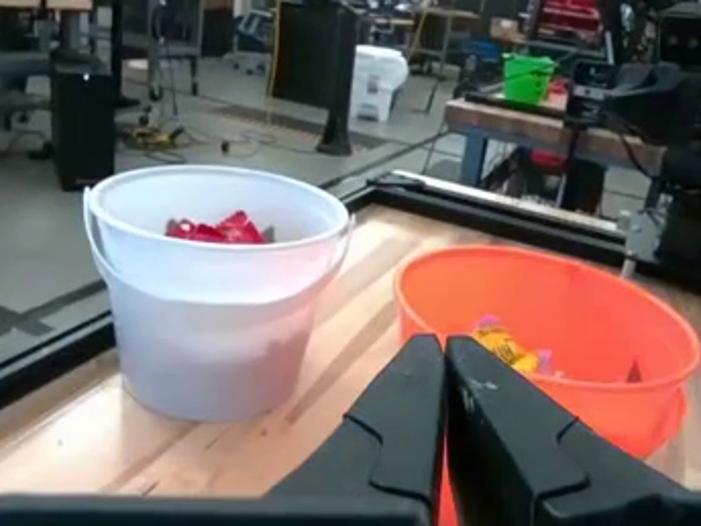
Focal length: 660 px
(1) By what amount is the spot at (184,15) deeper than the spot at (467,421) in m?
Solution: 4.64
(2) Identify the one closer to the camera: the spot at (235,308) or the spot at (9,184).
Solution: spot at (235,308)
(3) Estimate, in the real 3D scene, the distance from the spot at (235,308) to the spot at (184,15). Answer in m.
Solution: 4.86
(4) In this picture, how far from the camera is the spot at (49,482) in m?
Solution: 0.33
